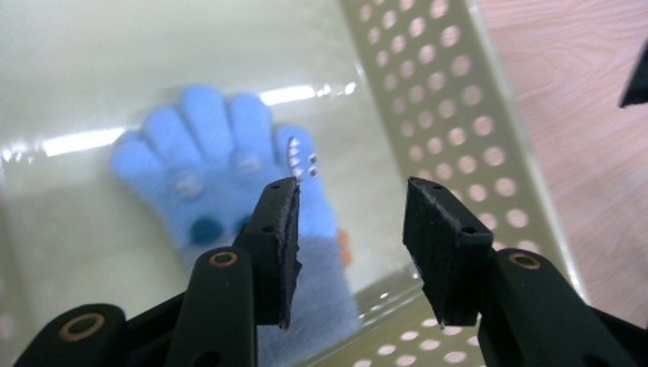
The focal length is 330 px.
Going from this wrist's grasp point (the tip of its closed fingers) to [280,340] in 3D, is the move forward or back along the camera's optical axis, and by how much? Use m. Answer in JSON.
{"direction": "forward", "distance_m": 0.027}

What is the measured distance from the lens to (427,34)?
0.550ft

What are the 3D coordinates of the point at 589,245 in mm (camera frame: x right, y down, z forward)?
(222, 52, 275)

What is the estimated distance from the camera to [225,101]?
0.555 feet

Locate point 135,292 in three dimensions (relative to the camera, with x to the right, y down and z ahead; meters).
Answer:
(-0.087, 0.050, 0.151)

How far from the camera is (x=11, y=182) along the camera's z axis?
14.0 centimetres

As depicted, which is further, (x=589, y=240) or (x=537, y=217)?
(x=589, y=240)

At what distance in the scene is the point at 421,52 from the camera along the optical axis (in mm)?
174

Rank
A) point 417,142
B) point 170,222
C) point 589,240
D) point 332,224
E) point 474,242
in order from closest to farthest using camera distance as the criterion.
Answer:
point 474,242
point 170,222
point 332,224
point 417,142
point 589,240

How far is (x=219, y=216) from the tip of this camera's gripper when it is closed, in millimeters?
65

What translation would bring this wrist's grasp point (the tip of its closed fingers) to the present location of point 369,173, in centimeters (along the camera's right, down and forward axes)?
(1.8, -1.4, 9.4)

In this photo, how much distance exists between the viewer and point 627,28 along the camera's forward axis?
36.4 centimetres

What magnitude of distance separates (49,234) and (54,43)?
0.293ft

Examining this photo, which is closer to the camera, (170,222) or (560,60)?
(170,222)

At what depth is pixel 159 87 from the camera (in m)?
0.170

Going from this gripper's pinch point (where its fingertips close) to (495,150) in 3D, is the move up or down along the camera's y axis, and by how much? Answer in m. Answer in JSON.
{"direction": "up", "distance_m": 0.023}

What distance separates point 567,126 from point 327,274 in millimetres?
273

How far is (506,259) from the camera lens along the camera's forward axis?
0.068 metres

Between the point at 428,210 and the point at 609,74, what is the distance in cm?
38.0

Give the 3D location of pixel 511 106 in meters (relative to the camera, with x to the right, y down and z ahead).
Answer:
(0.082, -0.034, 0.145)

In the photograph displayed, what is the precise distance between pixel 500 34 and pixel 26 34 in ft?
1.053

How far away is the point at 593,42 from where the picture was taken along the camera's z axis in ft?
1.098

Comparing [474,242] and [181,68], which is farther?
[181,68]

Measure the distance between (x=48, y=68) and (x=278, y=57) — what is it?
0.113 m

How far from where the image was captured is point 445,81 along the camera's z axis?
16.6 centimetres

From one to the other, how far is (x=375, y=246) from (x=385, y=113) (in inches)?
3.27

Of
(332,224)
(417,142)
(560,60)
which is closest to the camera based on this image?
(332,224)
